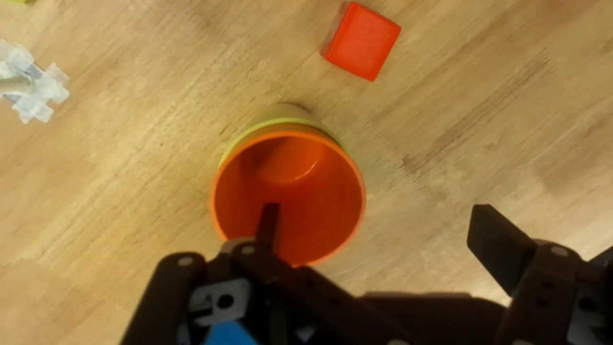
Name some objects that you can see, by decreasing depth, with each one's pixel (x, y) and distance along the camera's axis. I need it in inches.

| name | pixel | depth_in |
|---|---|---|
| orange cup | [288, 158] | 10.0 |
| red cube | [363, 39] | 8.5 |

